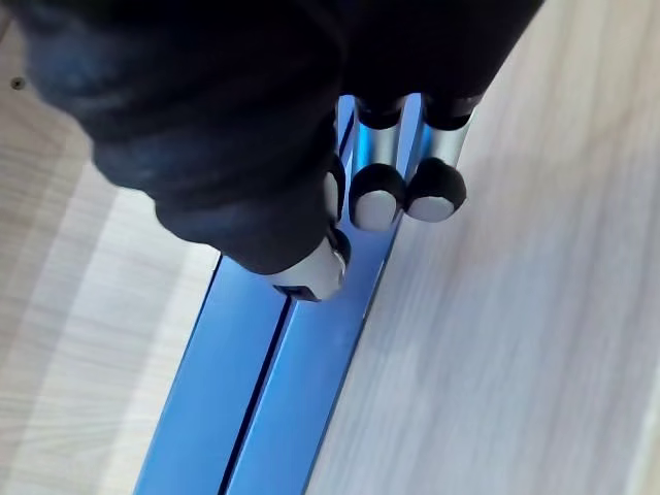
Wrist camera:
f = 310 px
[request] Which is more close to camera, the spot at (262, 423) or the spot at (50, 119)?
[A] the spot at (50, 119)
[B] the spot at (262, 423)
[reply] B
[request] Which is more close to camera, the blue folder at pixel (278, 382) or the spot at (72, 219)?
[A] the spot at (72, 219)
[B] the blue folder at pixel (278, 382)
[reply] B
[request] Which is more close to camera, the spot at (337, 342) or the spot at (433, 369)?
[A] the spot at (337, 342)
[B] the spot at (433, 369)
[reply] A
[request] From where this photo was taken, how far away is the spot at (625, 133)?
[A] 9.3 inches
[B] 17.1 inches
[C] 5.0 inches
[reply] C
